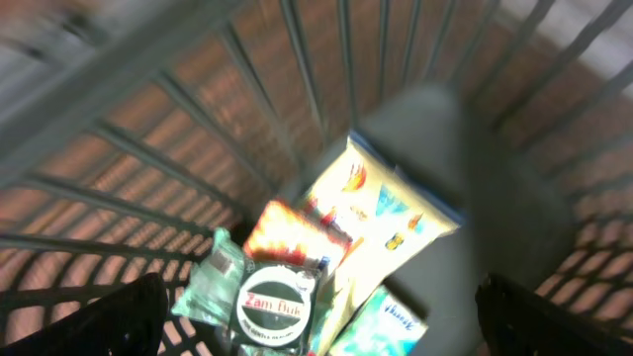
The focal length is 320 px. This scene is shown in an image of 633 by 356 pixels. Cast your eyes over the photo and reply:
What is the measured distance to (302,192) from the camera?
1.086 feet

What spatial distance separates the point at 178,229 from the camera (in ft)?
0.839

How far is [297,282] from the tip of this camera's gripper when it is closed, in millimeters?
161

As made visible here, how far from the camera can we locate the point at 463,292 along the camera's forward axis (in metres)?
0.301

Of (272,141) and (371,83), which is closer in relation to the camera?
(272,141)

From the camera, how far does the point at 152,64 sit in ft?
0.454

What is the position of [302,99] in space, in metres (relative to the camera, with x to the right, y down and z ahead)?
(-0.012, -0.058, 0.235)

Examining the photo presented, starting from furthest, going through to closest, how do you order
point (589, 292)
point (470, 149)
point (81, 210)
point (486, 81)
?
point (470, 149) > point (486, 81) > point (589, 292) > point (81, 210)

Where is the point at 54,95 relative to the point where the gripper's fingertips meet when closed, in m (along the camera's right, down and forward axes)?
(-0.100, -0.066, 0.027)

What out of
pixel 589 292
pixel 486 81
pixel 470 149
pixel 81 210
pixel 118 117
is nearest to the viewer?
pixel 118 117

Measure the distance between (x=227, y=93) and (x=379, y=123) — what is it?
0.202 m

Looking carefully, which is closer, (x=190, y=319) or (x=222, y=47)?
(x=222, y=47)

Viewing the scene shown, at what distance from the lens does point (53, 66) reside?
0.117 m

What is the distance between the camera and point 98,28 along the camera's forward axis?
0.118 meters

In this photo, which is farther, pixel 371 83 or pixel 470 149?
pixel 470 149

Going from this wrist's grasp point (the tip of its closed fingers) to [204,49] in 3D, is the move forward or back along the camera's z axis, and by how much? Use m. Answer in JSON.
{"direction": "forward", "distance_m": 0.054}

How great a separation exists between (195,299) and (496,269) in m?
0.277

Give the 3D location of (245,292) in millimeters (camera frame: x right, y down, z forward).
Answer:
(-56, 88, 247)

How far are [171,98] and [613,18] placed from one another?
0.242 m

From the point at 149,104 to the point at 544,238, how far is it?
0.345 meters

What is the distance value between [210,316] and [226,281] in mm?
32

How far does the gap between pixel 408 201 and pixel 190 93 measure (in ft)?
0.667

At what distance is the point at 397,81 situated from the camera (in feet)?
1.037

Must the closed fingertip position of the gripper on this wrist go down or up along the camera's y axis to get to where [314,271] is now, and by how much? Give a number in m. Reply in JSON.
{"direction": "down", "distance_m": 0.040}

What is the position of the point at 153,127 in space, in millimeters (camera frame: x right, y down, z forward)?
(-84, -26, 163)

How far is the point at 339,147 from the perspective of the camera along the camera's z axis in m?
0.336

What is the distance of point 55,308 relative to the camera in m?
0.195
